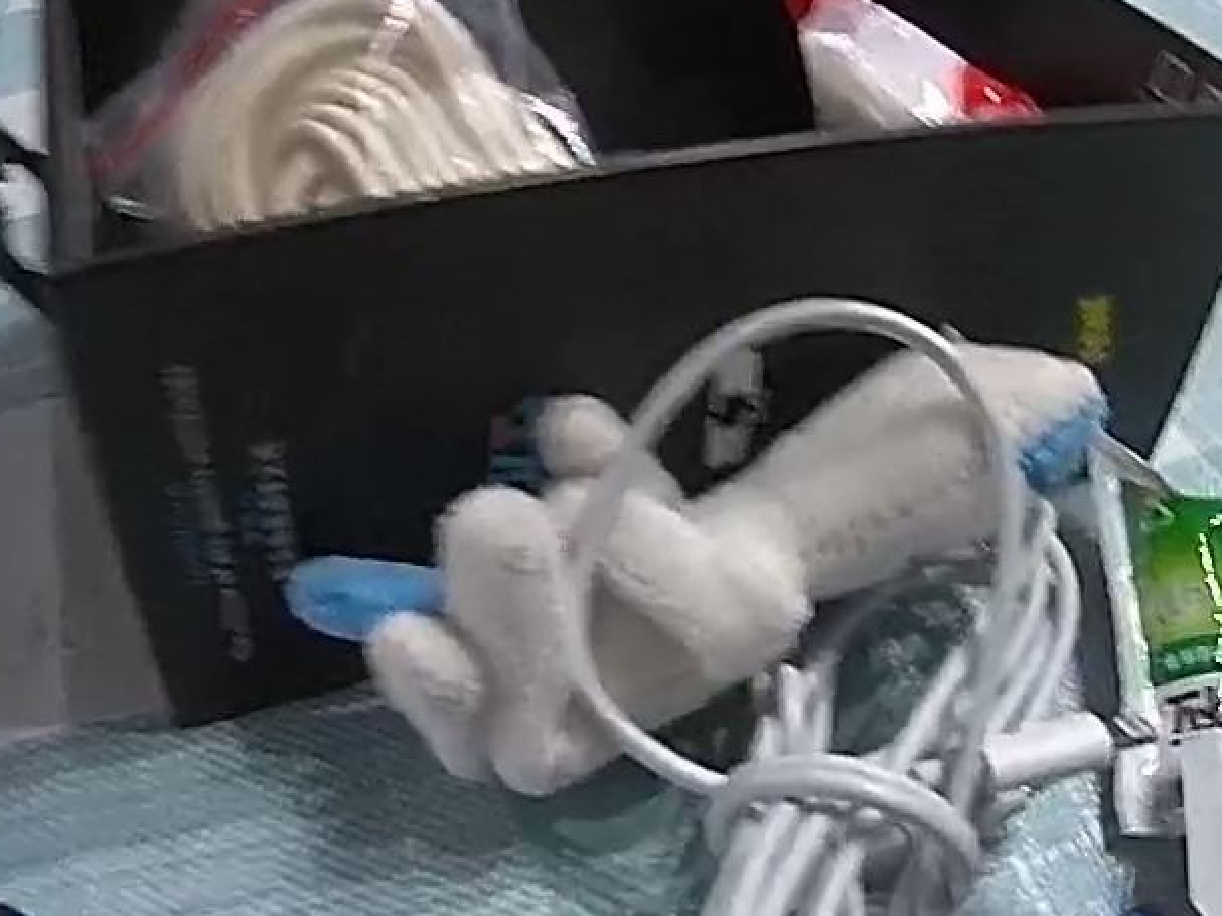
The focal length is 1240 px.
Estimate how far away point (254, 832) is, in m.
0.15
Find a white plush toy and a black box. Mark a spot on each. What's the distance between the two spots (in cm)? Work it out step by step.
White plush toy: pixel (705, 588), depth ≈ 13.5 cm
Black box: pixel (290, 389), depth ≈ 12.9 cm
Gap in the image plane ≈ 5.0 cm
Depth gap = 13.5 − 12.9 = 0.6 cm
Straight-line distance = √(gap in the image plane² + depth gap²) = √(5.0² + 0.6²) = 5.0 cm
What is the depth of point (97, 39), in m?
0.20
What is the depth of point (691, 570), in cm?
13.5
